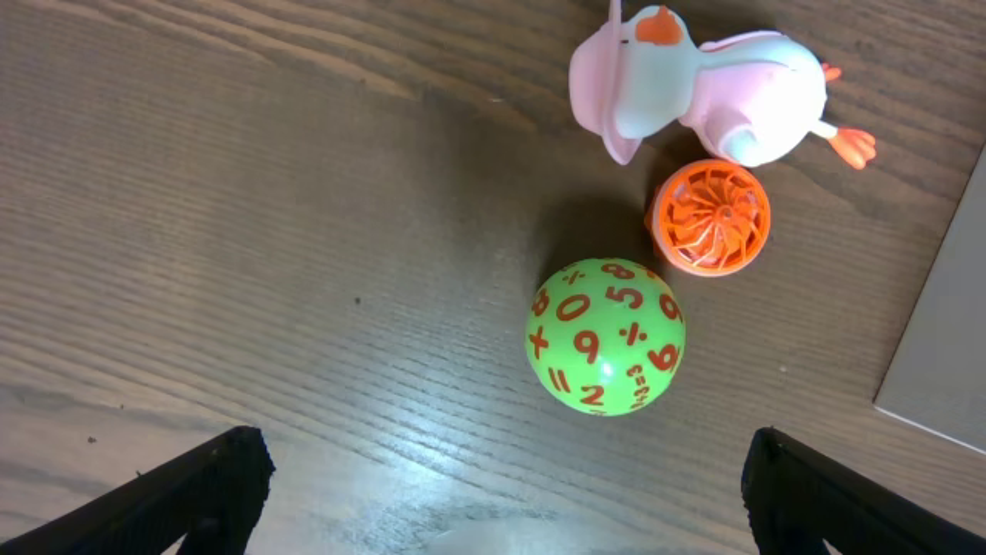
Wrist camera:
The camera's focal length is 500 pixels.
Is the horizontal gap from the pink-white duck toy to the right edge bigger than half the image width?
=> no
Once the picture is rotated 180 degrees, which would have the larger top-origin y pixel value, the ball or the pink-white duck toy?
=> the pink-white duck toy
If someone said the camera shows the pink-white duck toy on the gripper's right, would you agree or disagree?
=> agree
